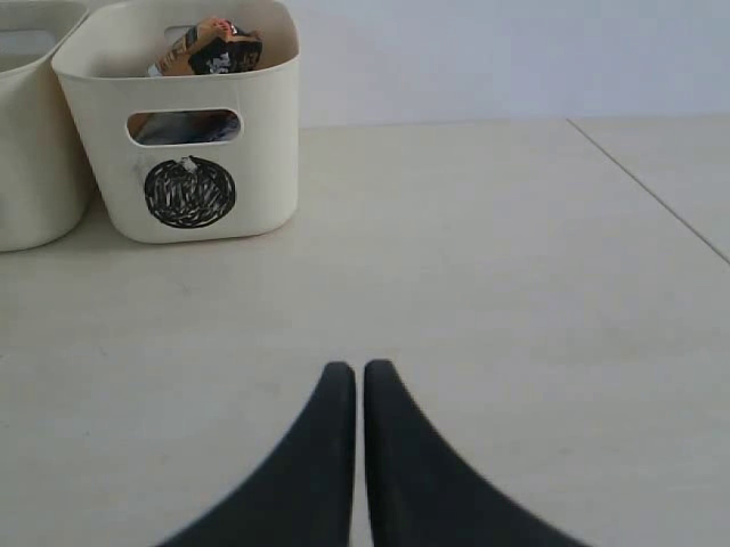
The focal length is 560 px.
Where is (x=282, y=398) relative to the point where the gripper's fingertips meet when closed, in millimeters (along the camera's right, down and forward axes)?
(-49, 57, 220)

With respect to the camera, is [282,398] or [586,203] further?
[586,203]

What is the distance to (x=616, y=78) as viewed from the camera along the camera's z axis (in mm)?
671

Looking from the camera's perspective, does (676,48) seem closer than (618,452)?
No

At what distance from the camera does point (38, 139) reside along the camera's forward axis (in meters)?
0.416

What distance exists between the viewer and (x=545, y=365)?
36.4cm

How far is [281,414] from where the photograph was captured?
33.0 cm

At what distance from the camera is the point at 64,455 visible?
30.7 centimetres

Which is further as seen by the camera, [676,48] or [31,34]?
[676,48]

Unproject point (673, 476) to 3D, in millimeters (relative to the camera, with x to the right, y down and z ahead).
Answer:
(165, 121, 302)

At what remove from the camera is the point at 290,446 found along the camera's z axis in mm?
84

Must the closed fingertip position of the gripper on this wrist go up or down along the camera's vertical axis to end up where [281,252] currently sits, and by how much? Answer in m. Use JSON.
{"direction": "up", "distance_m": 0.031}

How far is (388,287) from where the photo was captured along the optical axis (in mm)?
426

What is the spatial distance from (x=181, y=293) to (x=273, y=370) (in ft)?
0.355

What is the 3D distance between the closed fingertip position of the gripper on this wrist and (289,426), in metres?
0.218

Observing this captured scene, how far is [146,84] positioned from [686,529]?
0.403 m

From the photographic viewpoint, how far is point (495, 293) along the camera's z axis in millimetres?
423

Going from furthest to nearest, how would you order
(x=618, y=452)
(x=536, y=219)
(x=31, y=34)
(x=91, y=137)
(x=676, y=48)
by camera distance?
1. (x=676, y=48)
2. (x=31, y=34)
3. (x=536, y=219)
4. (x=91, y=137)
5. (x=618, y=452)

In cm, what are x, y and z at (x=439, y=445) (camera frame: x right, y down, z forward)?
(1.1, 2.9, 8.3)

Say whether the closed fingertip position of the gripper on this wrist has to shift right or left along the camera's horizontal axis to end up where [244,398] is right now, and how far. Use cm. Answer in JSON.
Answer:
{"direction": "left", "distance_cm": 7.1}

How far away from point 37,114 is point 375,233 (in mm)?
271

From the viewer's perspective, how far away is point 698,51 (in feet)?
2.167

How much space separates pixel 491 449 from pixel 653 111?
0.560 metres

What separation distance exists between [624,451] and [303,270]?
24.9 centimetres

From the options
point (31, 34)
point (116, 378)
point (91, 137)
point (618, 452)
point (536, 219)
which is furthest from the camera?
point (31, 34)

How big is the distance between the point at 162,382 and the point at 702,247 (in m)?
0.433

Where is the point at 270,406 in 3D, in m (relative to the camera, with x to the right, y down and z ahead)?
(-0.055, 0.093, 0.335)
